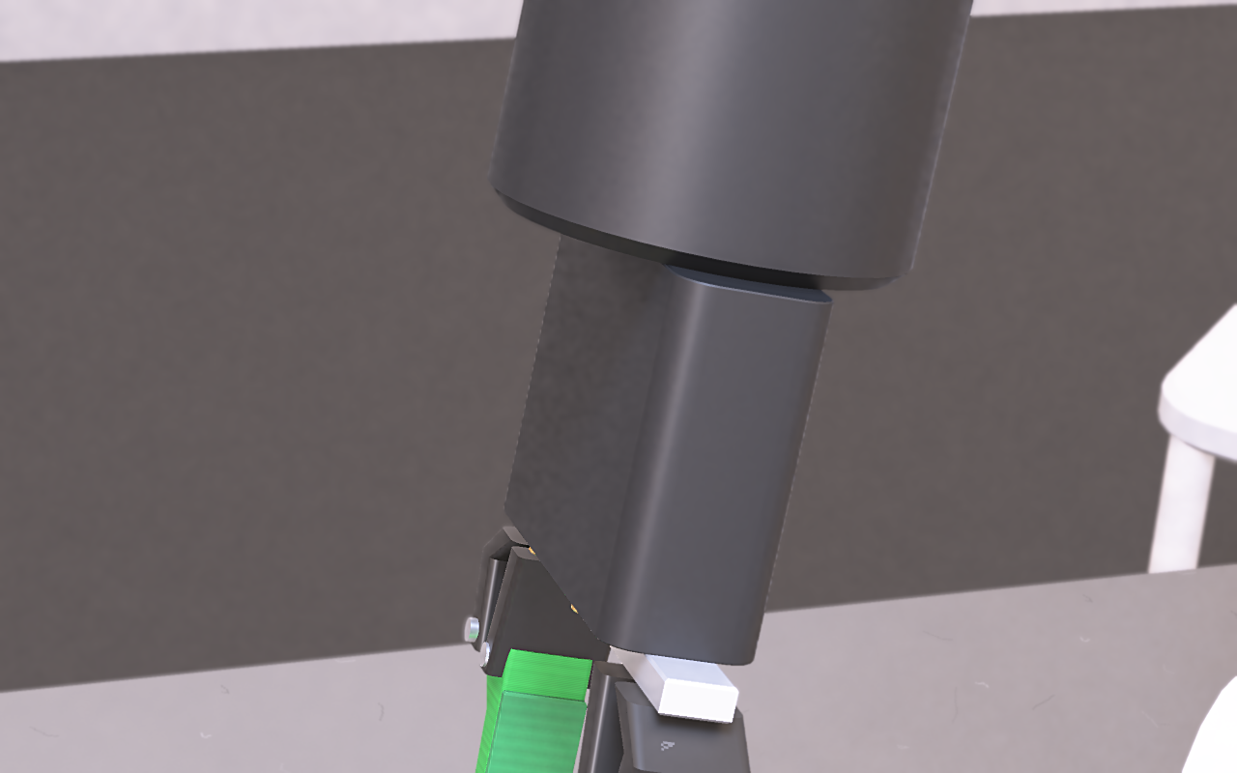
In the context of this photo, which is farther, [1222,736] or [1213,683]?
[1213,683]

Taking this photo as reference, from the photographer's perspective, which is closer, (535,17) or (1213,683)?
(535,17)

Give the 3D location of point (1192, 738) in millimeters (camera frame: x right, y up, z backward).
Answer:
(197, -121, -1306)

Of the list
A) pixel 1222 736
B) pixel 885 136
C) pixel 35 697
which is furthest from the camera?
pixel 35 697

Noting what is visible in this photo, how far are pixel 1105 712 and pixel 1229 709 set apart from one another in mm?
250

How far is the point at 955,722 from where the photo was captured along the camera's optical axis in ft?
4.281

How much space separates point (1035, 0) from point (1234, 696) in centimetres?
297.4

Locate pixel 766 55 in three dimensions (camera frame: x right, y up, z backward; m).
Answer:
(0.023, 0.052, -0.597)

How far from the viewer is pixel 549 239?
3455 millimetres

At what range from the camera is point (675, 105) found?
0.600 metres

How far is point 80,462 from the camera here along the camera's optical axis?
3.047m

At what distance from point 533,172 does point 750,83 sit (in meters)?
0.041

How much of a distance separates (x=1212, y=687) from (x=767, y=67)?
0.777m

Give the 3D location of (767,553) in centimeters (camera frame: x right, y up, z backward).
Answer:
(2.4, -2.7, -61.1)

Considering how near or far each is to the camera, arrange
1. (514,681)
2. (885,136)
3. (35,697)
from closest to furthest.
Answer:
(885,136) → (514,681) → (35,697)

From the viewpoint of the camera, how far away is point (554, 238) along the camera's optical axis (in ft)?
11.342

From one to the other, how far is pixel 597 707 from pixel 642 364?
2.21 inches

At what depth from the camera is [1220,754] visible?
1061mm

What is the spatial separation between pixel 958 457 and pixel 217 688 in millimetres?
1911

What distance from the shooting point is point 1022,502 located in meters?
3.098

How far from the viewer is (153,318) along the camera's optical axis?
10.722 feet

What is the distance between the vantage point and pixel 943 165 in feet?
11.981
